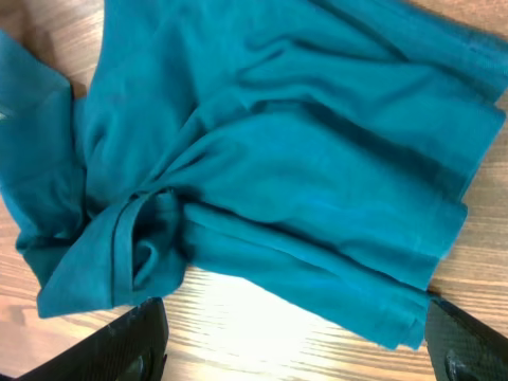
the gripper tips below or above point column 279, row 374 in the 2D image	above
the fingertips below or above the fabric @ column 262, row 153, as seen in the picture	below
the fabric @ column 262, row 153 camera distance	29 centimeters
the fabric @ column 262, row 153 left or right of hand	left
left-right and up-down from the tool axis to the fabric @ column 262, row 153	4 centimeters left, then 2 centimeters down
